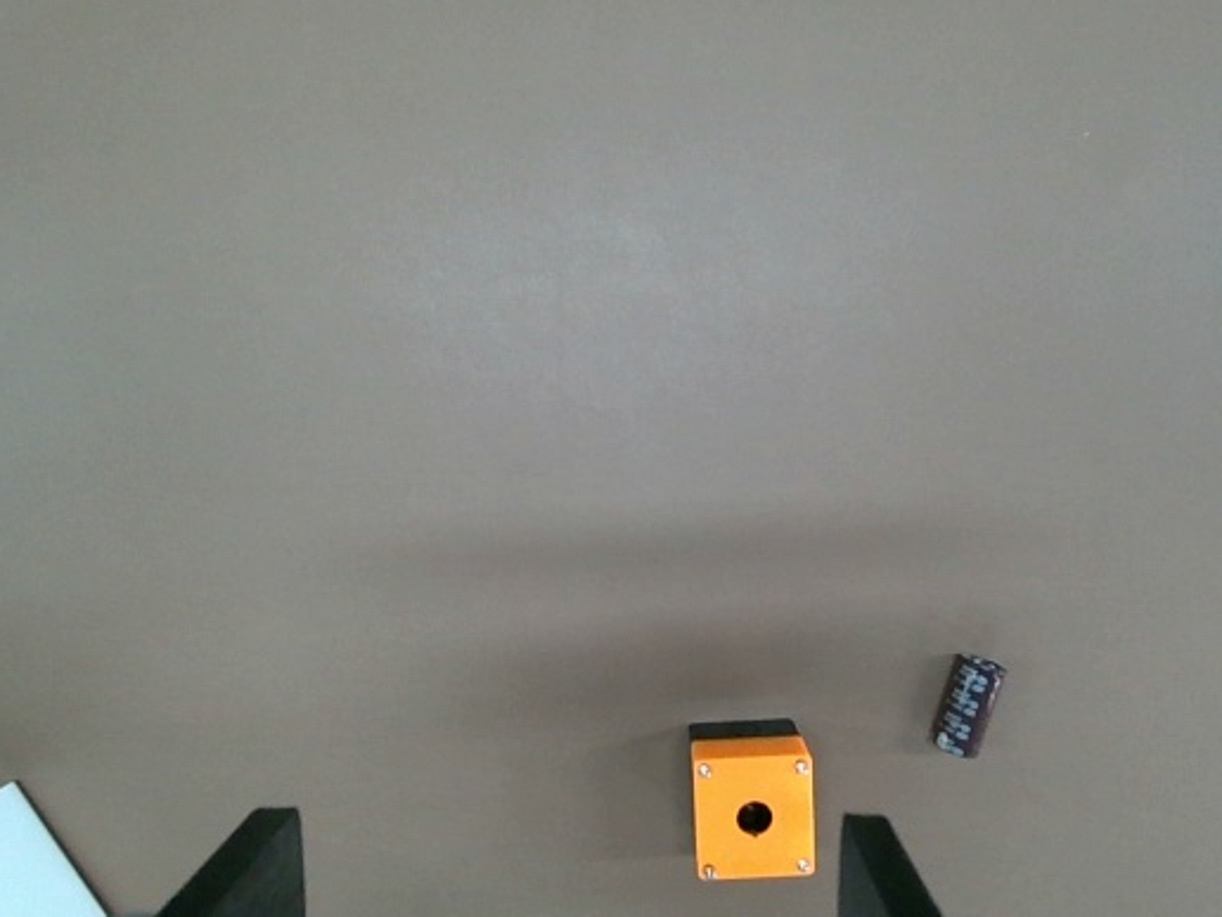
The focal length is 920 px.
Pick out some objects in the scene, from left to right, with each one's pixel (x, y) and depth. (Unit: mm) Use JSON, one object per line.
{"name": "orange box", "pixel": [751, 783], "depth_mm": 559}
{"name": "black cylindrical capacitor", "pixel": [967, 702], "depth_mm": 593}

